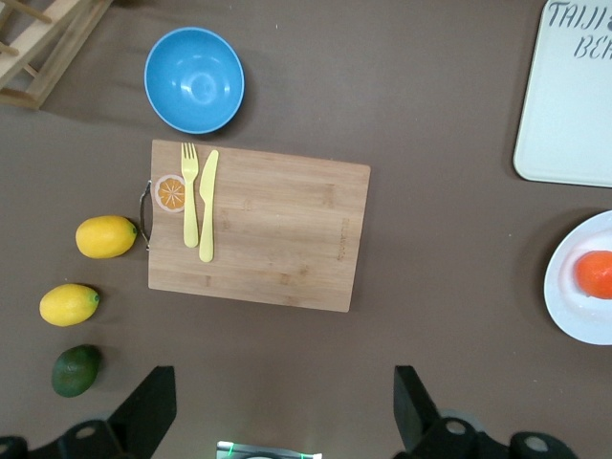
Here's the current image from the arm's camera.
Estimate how far from the lens point (x=423, y=45) is. Tell me briefly.
=> About 529 millimetres from the camera.
What's the camera depth reading for point (x=84, y=230)? Tell me briefly.
=> About 543 millimetres.
In the actual world, point (x=507, y=107) is how far from point (x=84, y=230)? Tell me briefly.
=> Straight line: 652 millimetres.
